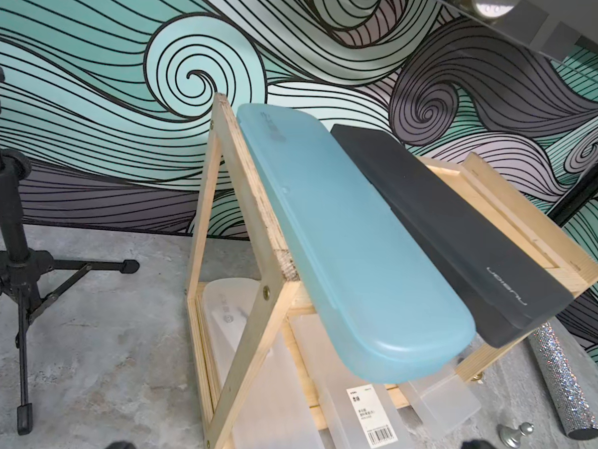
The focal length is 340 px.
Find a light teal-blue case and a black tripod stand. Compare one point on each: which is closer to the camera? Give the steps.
Light teal-blue case: pixel (396, 318), depth: about 15.0 cm
Black tripod stand: pixel (14, 268), depth: about 27.2 cm
Depths: 15.0 < 27.2
Closer to the camera: light teal-blue case
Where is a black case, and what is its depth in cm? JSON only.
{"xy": [509, 291], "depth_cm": 20.5}
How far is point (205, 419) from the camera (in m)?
0.311
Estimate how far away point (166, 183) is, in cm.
44.8
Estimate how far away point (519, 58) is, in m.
0.471
